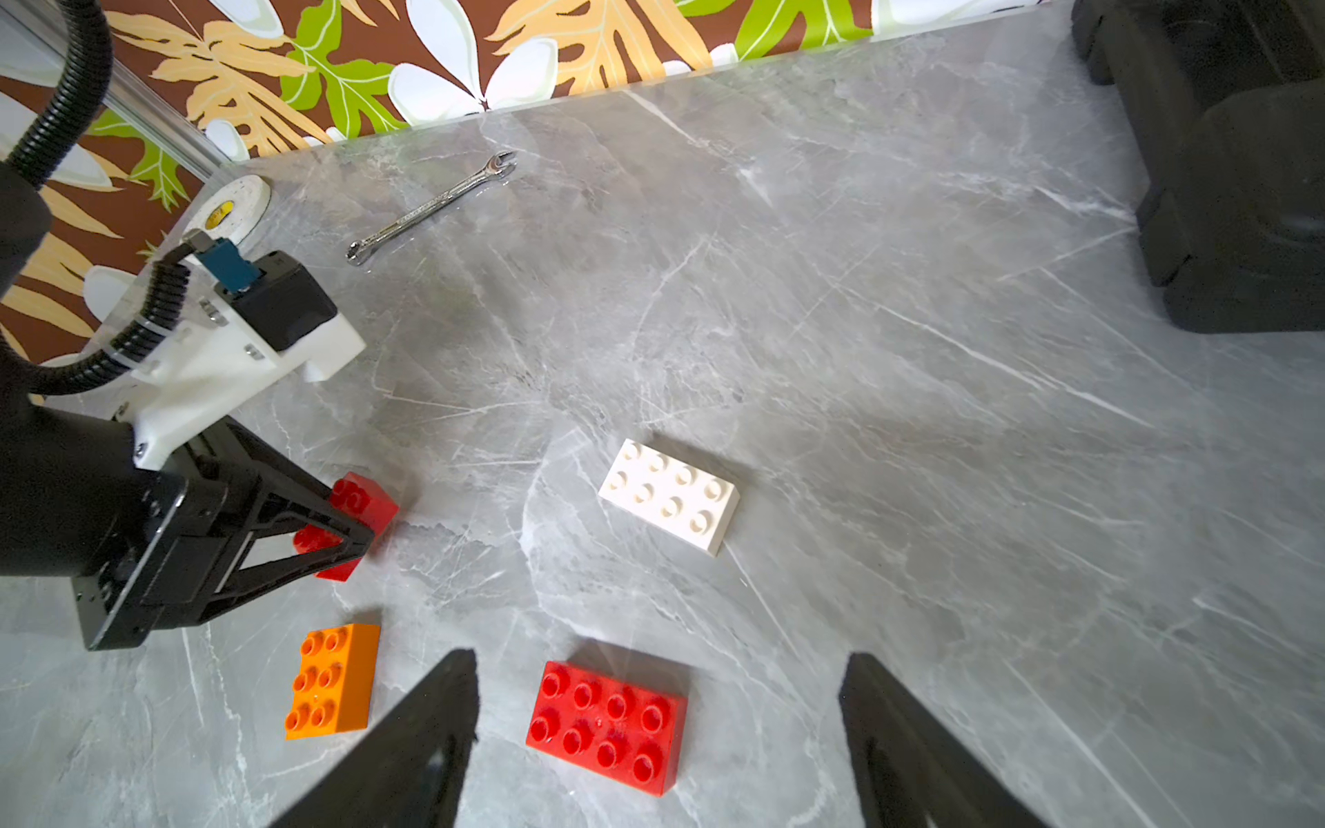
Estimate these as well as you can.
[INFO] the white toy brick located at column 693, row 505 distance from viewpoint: 22.3 centimetres
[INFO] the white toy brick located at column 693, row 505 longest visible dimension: 6.6 centimetres
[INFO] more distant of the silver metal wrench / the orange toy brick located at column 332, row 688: The silver metal wrench
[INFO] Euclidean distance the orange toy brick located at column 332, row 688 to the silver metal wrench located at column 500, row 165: 39.0 centimetres
